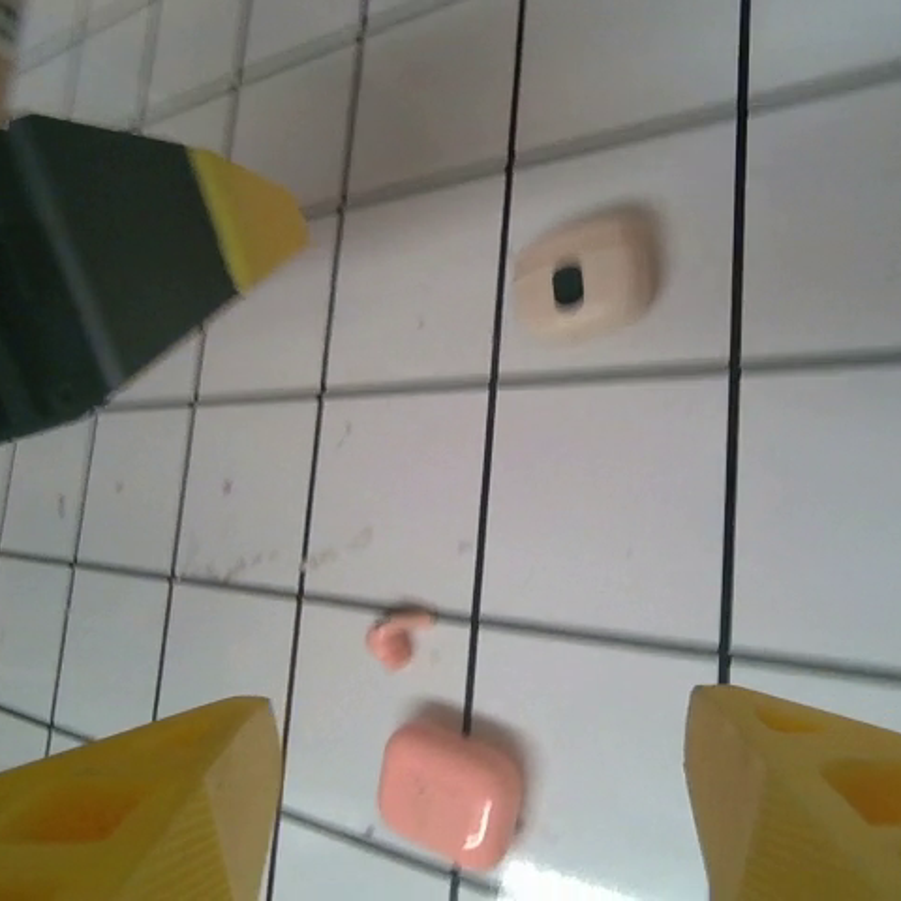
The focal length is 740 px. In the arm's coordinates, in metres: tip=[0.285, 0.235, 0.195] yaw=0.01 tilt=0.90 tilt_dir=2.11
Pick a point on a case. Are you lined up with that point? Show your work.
Case: at (584, 273)
Spot straight below the gripper: (781, 687)
Error right in the image ≈ -0.044 m
Error up in the image ≈ 0.148 m
Image right, in the arm's axes = (cos(yaw), sin(yaw)) = (cos(0.01), sin(0.01)) = (1.000, 0.010)
Image up, in the arm's axes = (-sin(yaw), cos(yaw)) = (-0.010, 1.000)
Move = error right × image right + error up × image up = -0.044 × (1.000, 0.010) + 0.148 × (-0.010, 1.000) = (-0.045, 0.148) m
Goal = tip + move = (0.285, 0.235) + (-0.045, 0.148) = (0.240, 0.383) m
Length of the move = √((-0.045)² + 0.148²) = 0.155 m
Lined up (within 0.02 m)? 0.155 ≥ 0.02, so no
